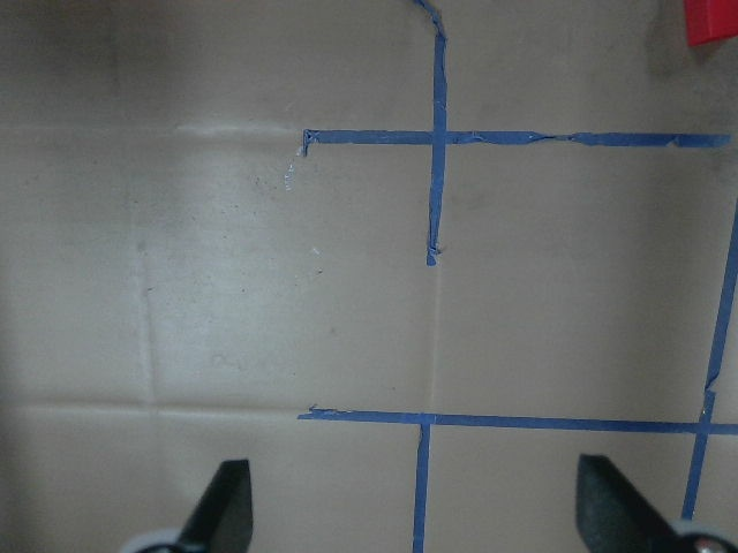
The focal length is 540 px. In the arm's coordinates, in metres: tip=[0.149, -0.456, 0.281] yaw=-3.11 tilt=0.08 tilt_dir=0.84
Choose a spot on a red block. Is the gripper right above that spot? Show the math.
Red block: pixel (710, 17)
Where the gripper would land: (405, 287)
Error right in the image: about 0.207 m
Error up in the image: about 0.194 m
Image right, in the arm's axes = (cos(yaw), sin(yaw)) = (cos(-3.11), sin(-3.11)) = (-1.000, -0.032)
Image up, in the arm's axes = (-sin(yaw), cos(yaw)) = (0.032, -1.000)
Move = error right * image right + error up * image up = 0.207 * (-1.000, -0.032) + 0.194 * (0.032, -1.000) = (-0.201, -0.201) m
Goal = tip + move = (0.149, -0.456) + (-0.201, -0.201) = (-0.052, -0.657) m
Distance to move = sqrt((-0.201)^2 + (-0.201)^2) = 0.284 m
Lined up (within 0.02 m)? 0.284 >= 0.02, so no
